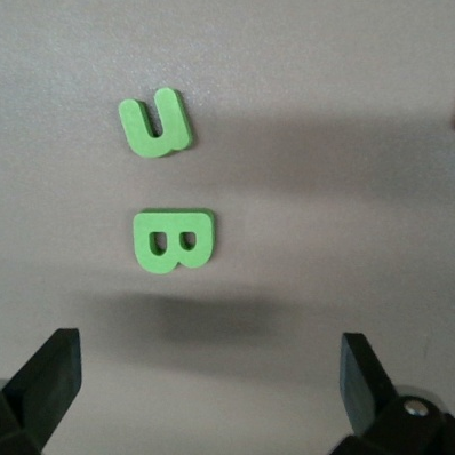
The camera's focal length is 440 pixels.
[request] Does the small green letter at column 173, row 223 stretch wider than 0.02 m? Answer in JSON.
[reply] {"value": true}
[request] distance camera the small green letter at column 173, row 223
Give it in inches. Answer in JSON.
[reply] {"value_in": 6.8}
